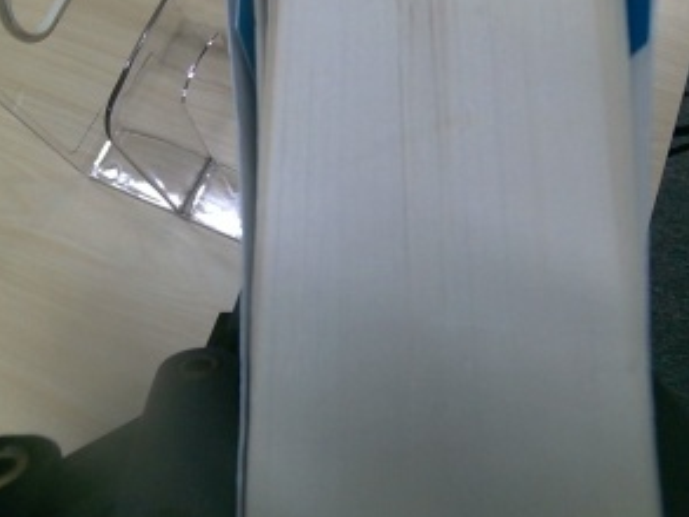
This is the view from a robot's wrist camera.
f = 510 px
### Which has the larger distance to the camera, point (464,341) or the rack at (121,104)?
rack at (121,104)

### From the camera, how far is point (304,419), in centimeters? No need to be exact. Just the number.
6

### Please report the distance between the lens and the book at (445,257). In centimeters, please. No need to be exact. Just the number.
7

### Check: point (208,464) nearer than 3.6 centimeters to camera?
No.

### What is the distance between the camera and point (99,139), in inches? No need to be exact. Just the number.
14

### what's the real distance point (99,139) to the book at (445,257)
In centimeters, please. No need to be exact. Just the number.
35

